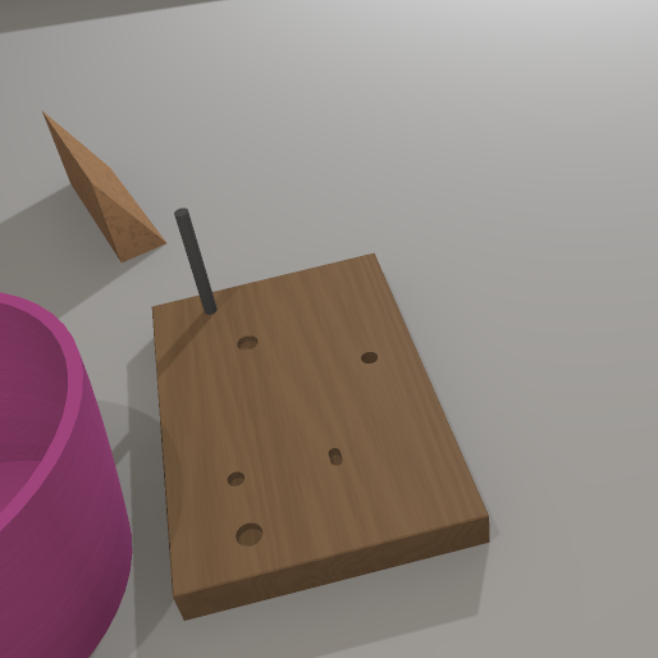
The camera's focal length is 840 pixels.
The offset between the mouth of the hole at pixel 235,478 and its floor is 0.4 cm.
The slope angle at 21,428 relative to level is 82°.
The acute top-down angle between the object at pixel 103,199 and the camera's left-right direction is 60°.
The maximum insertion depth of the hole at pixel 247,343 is 0.3 cm.
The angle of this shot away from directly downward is 48°.
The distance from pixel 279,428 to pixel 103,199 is 17.0 cm.
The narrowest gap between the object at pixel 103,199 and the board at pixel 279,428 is 6.5 cm.
